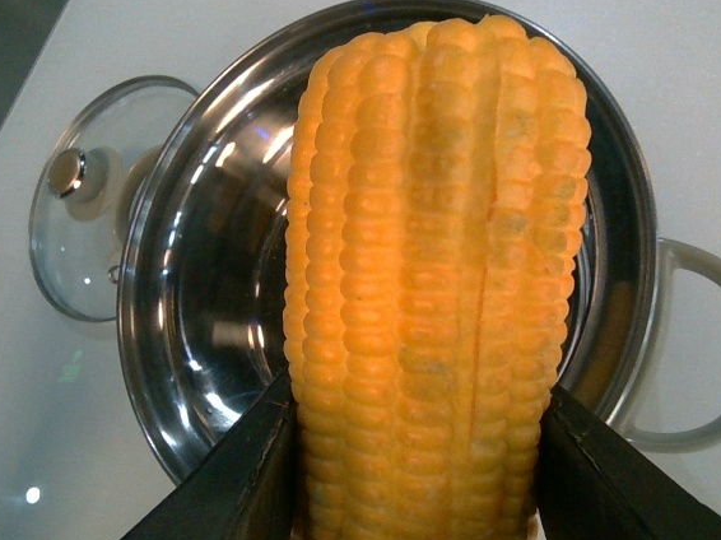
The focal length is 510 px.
How far off is the spot at pixel (531, 450) from whoever took this picture, in centimetres? Digits only. 8.3
Along the viewing direction, how far away is the spot at pixel (75, 78), in centimetres? Digits only. 53.0
Need depth of the spot at pixel (485, 209) from the camera. I need it in centimetres. Digits only. 7.6
Depth of the spot at pixel (479, 268) from the viewer, in centimetres? Digits only. 7.7
Say which is nearer to the lens: the spot at pixel (5, 484) or the spot at pixel (468, 326). spot at pixel (468, 326)
Please report the distance between the lens and the spot at pixel (328, 470). I need it in centimetres. Digits only. 8.2
How far is it from the spot at pixel (479, 268) over to the spot at pixel (485, 209), in centimetres? Digits only. 0.9
